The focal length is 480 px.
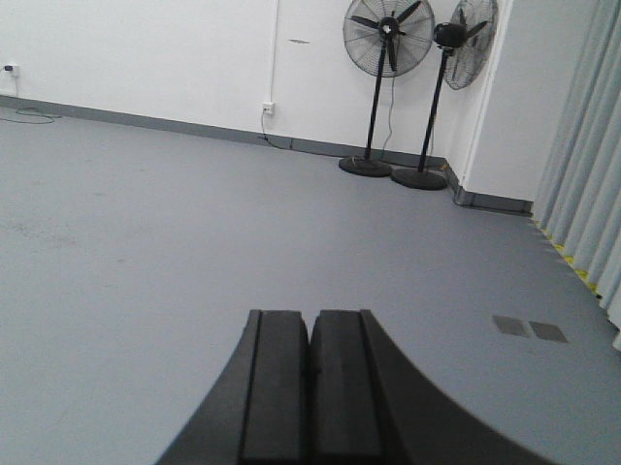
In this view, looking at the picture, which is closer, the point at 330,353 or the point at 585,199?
the point at 330,353

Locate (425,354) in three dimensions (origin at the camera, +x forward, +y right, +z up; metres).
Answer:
(1.614, 0.388, -0.456)

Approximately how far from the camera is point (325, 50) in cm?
351.9

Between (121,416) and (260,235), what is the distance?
3.852 ft

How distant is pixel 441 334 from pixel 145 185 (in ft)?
6.030

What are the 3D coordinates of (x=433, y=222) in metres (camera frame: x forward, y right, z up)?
(2.730, 0.703, -0.023)

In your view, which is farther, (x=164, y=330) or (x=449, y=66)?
(x=449, y=66)

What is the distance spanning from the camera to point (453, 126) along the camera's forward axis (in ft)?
11.630

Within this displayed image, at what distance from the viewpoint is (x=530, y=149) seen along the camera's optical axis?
9.354ft

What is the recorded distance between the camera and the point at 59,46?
377.2 cm

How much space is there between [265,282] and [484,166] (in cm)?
170.7

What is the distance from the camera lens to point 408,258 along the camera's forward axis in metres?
2.270

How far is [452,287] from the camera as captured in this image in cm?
206.1

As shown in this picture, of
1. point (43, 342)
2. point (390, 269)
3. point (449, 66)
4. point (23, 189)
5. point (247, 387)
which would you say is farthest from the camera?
point (449, 66)

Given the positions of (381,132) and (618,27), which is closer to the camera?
(618,27)

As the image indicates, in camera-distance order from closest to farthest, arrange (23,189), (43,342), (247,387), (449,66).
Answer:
(247,387), (43,342), (23,189), (449,66)

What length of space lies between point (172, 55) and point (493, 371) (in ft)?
10.491

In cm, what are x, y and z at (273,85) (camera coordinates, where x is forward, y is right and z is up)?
(366.3, -27.9, 101.6)

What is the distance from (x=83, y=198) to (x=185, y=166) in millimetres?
783

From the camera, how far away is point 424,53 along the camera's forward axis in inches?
132.69

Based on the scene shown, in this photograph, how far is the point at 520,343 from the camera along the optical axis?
68.31 inches

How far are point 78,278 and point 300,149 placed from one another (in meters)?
2.307

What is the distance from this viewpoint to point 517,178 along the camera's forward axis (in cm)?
292.7
